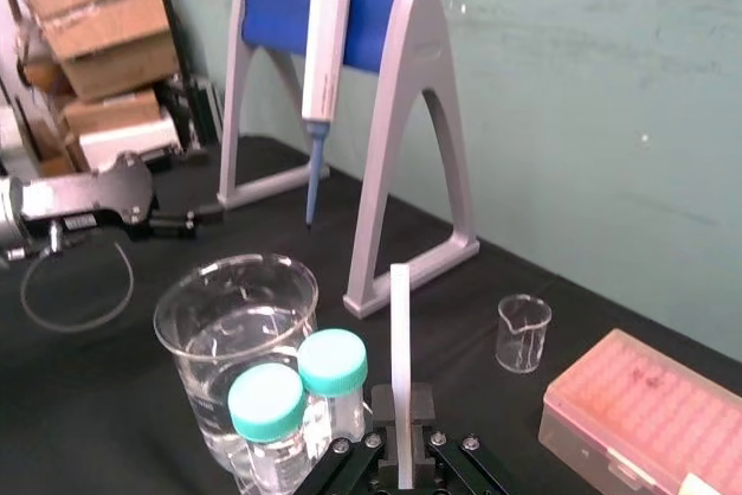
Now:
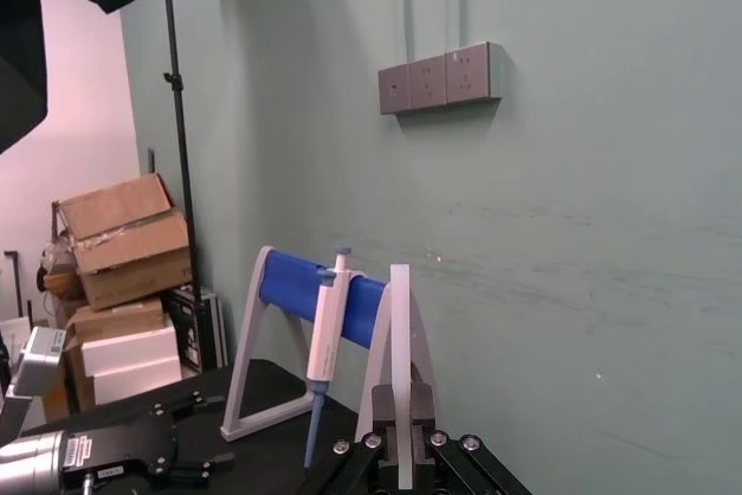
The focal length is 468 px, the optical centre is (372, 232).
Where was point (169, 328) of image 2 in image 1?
[168, 122]
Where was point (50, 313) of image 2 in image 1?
[43, 111]
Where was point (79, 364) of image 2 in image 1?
[83, 158]
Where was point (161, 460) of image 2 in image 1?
[136, 209]
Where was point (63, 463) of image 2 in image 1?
[20, 210]
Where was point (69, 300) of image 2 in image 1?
[57, 95]
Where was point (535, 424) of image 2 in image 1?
[559, 196]
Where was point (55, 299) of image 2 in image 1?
[43, 95]
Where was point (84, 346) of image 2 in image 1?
[82, 140]
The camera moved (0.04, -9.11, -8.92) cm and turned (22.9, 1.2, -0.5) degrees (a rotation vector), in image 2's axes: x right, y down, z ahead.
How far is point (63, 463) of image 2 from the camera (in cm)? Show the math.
In image 1: (20, 210)
Lens distortion: small
Without the rotation = (20, 210) rotated by (-22.9, -1.2, 0.5) degrees = (-19, 402)
Parallax in x = -19 - 63 = -82 px
Pixels from centre = -19 - 372 = -391 px
Depth = (focal length * move right - pixels from centre * move ahead) / parallax = (468 * 0.04 - (-391) * (-8.92)) / (-82) = (18.72 - 3487.72) / (-82) = -3469 / (-82) = 42.3 cm
